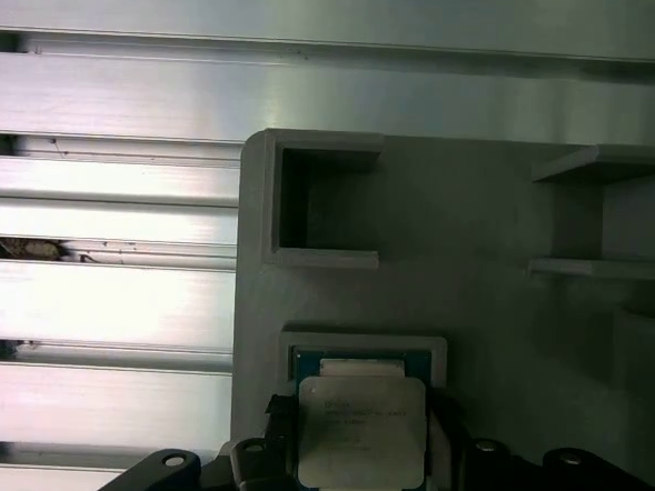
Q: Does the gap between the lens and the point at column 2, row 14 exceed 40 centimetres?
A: No
